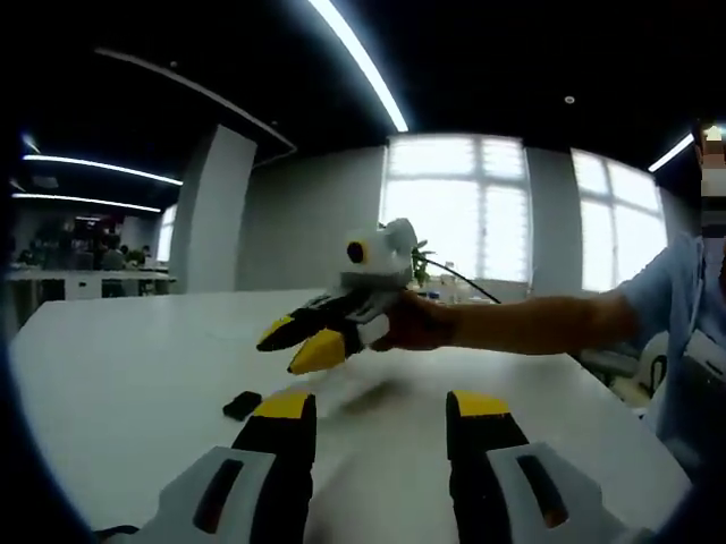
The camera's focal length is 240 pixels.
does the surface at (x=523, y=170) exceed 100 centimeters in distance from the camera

yes

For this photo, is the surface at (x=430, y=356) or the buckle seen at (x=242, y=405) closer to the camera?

the buckle seen at (x=242, y=405)

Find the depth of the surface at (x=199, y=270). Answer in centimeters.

about 225.2 centimeters

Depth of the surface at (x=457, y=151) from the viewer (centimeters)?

about 223.2 centimeters

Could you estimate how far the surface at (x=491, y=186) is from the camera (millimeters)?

about 2111 millimeters

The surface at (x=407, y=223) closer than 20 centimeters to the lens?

no

